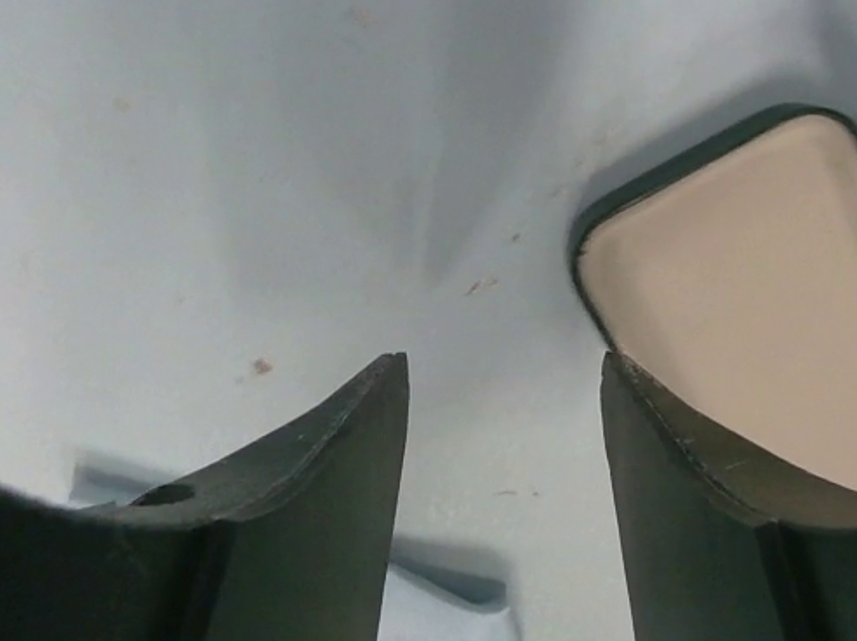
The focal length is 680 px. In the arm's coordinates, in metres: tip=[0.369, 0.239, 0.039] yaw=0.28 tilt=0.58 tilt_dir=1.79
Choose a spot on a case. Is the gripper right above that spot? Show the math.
Case: at (835, 284)
Spot straight below the gripper: (500, 328)
Gap right in the picture: about 0.087 m
Gap up in the picture: about 0.010 m
Picture right, in the arm's axes = (cos(yaw), sin(yaw)) = (cos(0.28), sin(0.28)) = (0.961, 0.276)
Picture up, in the arm's axes = (-sin(yaw), cos(yaw)) = (-0.276, 0.961)
Move = gap right * picture right + gap up * picture up = 0.087 * (0.961, 0.276) + 0.010 * (-0.276, 0.961) = (0.081, 0.034) m
New position = tip + move = (0.369, 0.239) + (0.081, 0.034) = (0.450, 0.273) m
Distance to move = sqrt(0.081^2 + 0.034^2) = 0.088 m
Lined up (within 0.02 m)? 0.088 >= 0.02, so no
